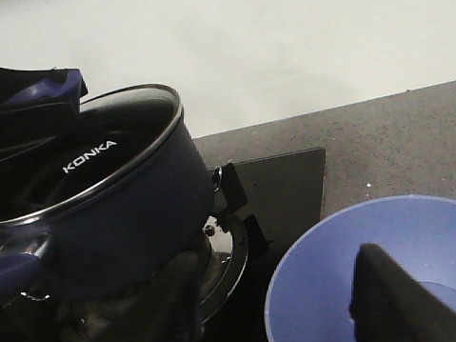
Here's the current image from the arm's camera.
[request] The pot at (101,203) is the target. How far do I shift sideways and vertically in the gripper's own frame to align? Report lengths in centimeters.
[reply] left by 11.0 / down by 6.2
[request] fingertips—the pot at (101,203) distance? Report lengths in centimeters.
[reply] 21.3
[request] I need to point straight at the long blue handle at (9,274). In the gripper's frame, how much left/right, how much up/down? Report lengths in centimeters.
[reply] left by 15.5 / down by 9.1
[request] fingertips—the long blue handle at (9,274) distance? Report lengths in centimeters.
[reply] 22.5
